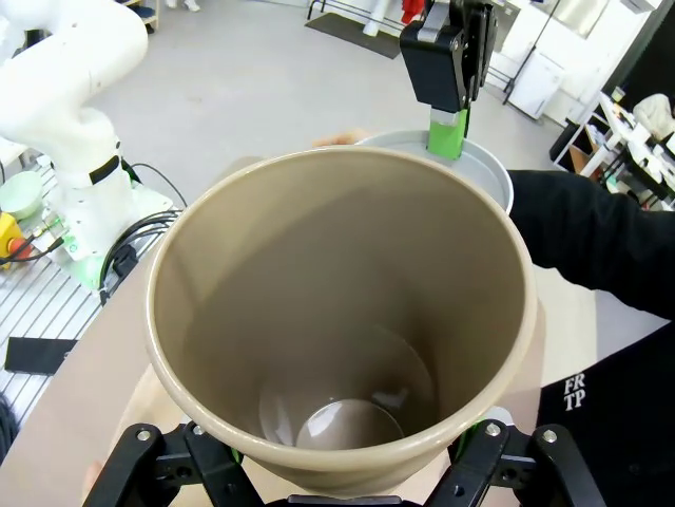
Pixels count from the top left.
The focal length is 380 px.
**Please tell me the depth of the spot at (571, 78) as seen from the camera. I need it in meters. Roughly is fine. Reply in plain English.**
The camera is 2.8 m from the spot at (571, 78).

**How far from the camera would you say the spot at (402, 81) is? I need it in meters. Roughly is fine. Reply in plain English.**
I'd estimate 2.8 m.

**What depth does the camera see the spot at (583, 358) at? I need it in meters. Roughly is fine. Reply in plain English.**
Its depth is about 1.7 m.

